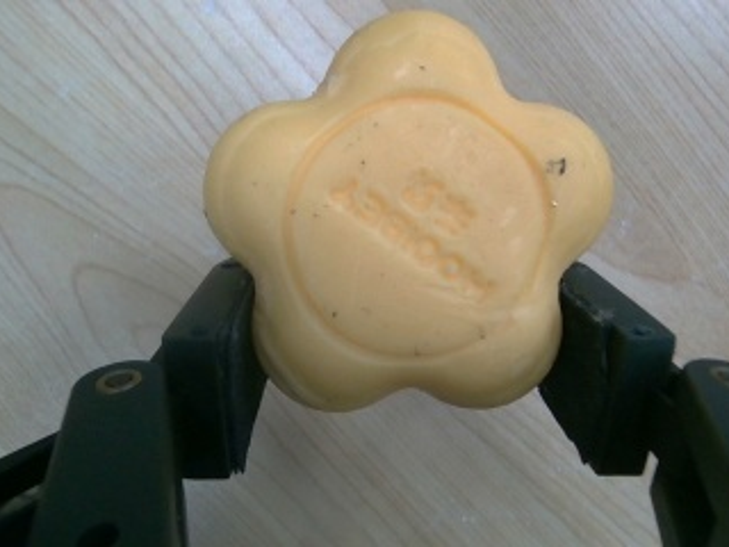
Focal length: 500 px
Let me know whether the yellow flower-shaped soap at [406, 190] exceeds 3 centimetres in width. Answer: Yes
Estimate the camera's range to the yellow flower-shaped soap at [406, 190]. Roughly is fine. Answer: ~7 centimetres
